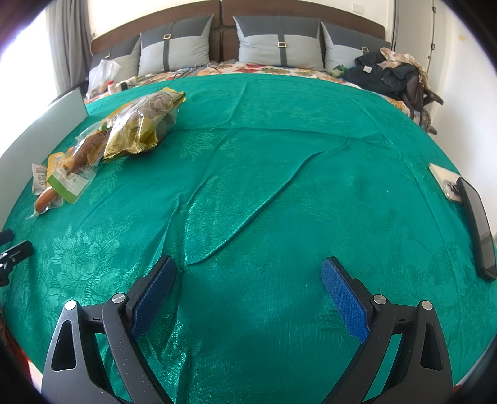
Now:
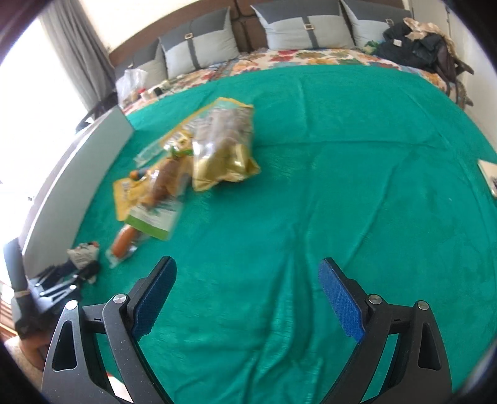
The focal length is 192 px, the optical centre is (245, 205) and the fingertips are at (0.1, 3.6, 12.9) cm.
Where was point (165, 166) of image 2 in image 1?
[92, 136]
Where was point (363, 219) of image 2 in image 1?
[262, 196]
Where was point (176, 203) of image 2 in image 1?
[91, 172]
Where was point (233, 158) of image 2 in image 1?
[137, 130]
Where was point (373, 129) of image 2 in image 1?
[303, 123]
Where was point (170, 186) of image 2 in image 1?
[90, 155]
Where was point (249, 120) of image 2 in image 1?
[170, 102]
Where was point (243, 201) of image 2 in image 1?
[145, 174]
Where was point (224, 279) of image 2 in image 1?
[105, 243]
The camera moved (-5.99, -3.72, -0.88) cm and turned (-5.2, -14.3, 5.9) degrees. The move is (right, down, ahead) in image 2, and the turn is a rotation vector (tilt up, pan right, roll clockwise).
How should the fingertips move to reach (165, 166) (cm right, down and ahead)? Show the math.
Same point in image 1: (92, 136)
Lens distortion: too large to triangulate
Depth by eye: about 22.4 cm
Right of the camera: about -10.1 cm
Down from the camera: about -5.0 cm
Offset = (right, down, depth) - fingertips = (-10.1, -5.0, 22.4) - (0.1, 3.6, 12.9) = (-10.2, -8.6, 9.5) cm
Would the fingertips close on that exact spot? no
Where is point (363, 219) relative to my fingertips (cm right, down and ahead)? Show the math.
Same point in image 1: (262, 196)
Lens distortion: too large to triangulate
Depth by eye: about 15.5 cm
Right of the camera: about 11.0 cm
Down from the camera: about 1.3 cm
Offset = (right, down, depth) - fingertips = (11.0, 1.3, 15.5) - (0.1, 3.6, 12.9) = (10.9, -2.3, 2.6) cm
Would the fingertips close on that exact spot? no
